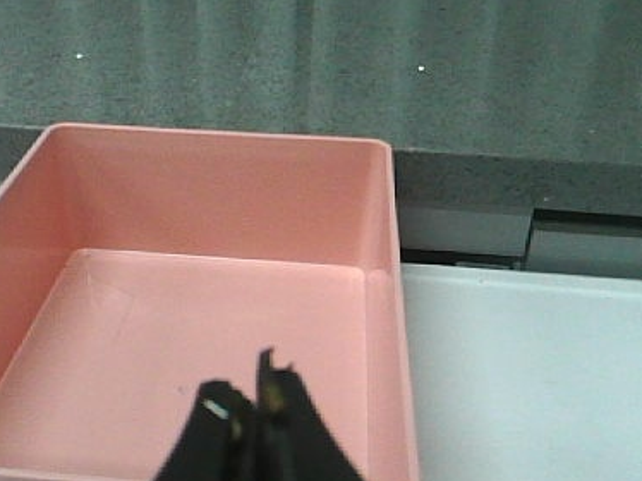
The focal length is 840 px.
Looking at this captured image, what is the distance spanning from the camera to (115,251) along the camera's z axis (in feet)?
2.019

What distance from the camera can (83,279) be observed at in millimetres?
584

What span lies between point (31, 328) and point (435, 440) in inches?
10.20

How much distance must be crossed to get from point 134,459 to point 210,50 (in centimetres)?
41.4

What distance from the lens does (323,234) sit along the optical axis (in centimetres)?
60.3

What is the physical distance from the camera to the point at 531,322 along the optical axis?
22.92 inches

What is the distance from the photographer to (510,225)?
2.043 feet

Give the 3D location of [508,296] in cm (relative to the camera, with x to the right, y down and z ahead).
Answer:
(12.9, 3.8, 60.6)

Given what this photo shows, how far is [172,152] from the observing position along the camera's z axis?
1.877ft

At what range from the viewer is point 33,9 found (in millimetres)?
823

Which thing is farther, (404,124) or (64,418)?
(404,124)

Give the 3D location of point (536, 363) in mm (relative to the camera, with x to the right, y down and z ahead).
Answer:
(132, 76, 546)

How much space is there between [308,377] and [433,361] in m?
0.082

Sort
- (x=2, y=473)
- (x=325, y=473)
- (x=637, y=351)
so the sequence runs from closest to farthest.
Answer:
1. (x=325, y=473)
2. (x=2, y=473)
3. (x=637, y=351)

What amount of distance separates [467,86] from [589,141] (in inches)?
4.74

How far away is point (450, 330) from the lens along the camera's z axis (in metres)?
0.568

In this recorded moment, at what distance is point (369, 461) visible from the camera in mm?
454

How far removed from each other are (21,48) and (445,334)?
44.4cm

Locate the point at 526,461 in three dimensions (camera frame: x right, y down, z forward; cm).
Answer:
(10.9, 11.8, 47.4)

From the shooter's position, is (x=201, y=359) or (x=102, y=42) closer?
(x=201, y=359)

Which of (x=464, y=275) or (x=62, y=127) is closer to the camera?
(x=62, y=127)

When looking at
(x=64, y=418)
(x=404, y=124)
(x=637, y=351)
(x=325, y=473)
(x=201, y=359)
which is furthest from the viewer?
(x=404, y=124)

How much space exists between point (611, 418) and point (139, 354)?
27.8cm
